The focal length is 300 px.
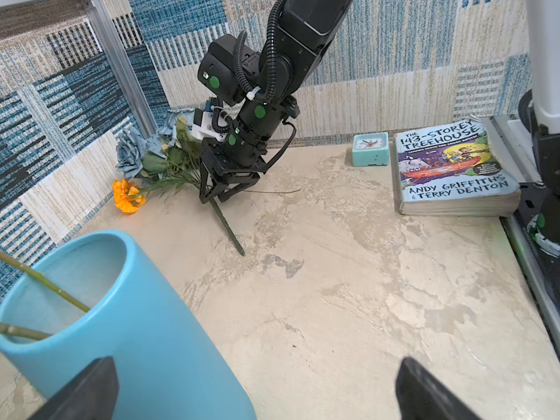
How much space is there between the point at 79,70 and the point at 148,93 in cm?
16.1

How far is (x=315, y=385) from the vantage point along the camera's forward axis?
295 mm

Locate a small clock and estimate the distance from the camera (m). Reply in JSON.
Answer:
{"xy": [370, 149], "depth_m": 0.546}

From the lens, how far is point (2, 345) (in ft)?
0.38

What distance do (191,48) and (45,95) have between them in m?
0.31

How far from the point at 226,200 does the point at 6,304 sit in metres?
0.43

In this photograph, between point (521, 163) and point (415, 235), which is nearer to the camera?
point (415, 235)

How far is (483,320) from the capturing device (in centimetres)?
31.7

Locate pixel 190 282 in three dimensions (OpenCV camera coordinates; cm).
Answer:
(-13.1, 9.6, 42.1)

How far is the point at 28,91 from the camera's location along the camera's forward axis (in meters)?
0.52

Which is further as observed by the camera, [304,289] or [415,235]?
[415,235]

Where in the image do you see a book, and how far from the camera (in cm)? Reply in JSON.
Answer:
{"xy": [453, 167], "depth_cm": 46.2}

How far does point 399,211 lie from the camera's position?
447 mm

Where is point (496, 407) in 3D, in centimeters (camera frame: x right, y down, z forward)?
(17.4, 15.0, 26.3)

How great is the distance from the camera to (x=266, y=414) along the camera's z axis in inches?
11.12

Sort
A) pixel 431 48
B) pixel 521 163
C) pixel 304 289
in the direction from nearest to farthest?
pixel 304 289, pixel 521 163, pixel 431 48

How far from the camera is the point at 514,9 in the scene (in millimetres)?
491

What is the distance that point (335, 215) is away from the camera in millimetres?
471

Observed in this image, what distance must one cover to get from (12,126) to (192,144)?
0.32 m
